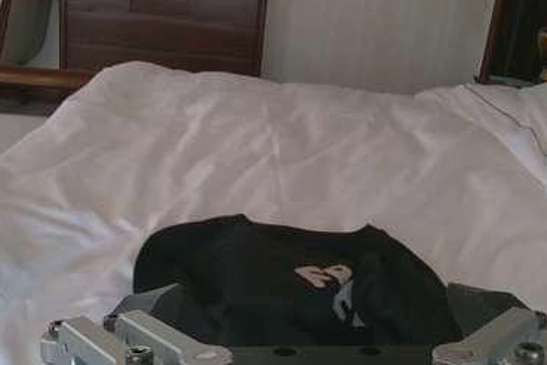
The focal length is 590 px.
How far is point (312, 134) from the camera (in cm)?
133.6
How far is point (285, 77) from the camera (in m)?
3.937
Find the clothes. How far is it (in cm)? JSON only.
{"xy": [282, 279], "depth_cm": 59.4}
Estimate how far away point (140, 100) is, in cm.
148.4
